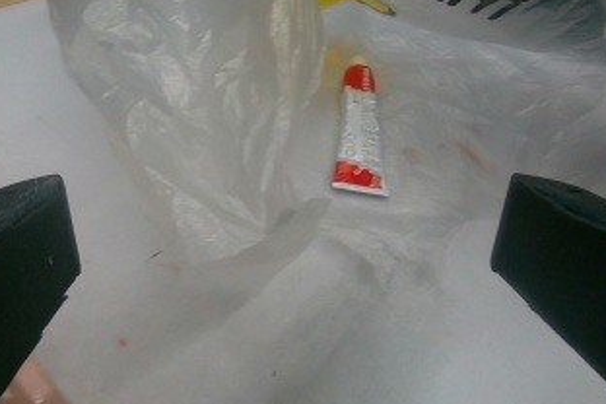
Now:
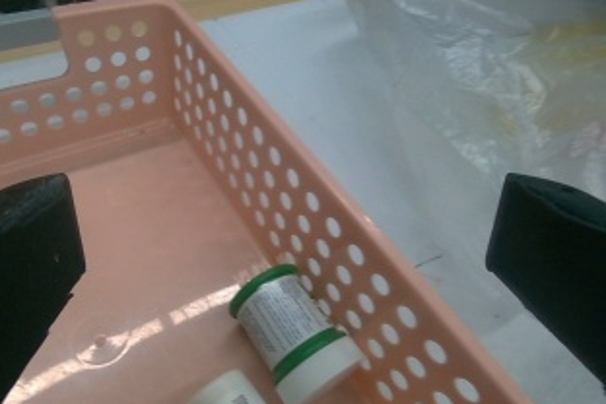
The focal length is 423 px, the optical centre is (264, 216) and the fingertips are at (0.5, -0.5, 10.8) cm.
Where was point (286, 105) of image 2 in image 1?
[7, 109]
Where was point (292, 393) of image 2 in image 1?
out of view
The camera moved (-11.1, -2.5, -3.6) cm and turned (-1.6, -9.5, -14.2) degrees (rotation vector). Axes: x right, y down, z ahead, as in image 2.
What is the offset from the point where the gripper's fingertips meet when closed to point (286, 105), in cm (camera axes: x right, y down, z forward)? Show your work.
Same point in image 1: (7, 109)
Lens distortion: small
Corrected for the turn = (7, 109) rotated by (1.6, 9.5, 14.2) degrees = (125, 57)
Shift in x = 125 - 286 = -161 px
Pixels from centre = 125 - 264 = -139 px
Depth = (focal length * move right - pixels from centre * move ahead) / shift = (423 * (-11.1) - (-139) * (-3.6)) / (-161) = (-4695.3 - 500.4) / (-161) = -5195.7 / (-161) = 32.3 cm
Right of the camera = (x - centre x) * depth / focal length = (286 - 264) * 32.3 / 423 = 1.7 cm
Down from the camera = (y - centre y) * depth / focal length = (105 - 216) * 32.3 / 423 = -8.5 cm
From the fingertips = (right, down, depth) - fingertips = (1.7, -8.5, 32.3) - (0.5, -0.5, 10.8) = (1.2, -8.0, 21.5) cm
Would the fingertips close on that exact spot? no
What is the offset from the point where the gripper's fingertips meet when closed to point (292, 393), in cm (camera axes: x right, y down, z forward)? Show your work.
Same point in image 1: out of view, so can't triangulate
Estimated depth ~ 16.9 cm
Right of the camera = (x - centre x) * depth / focal length = (292 - 264) * 16.9 / 423 = 1.1 cm
Down from the camera = (y - centre y) * depth / focal length = (393 - 216) * 16.9 / 423 = 7.1 cm
From the fingertips = (right, down, depth) - fingertips = (1.1, 7.1, 16.9) - (0.5, -0.5, 10.8) = (0.6, 7.6, 6.1) cm
Would the fingertips close on that exact spot? no
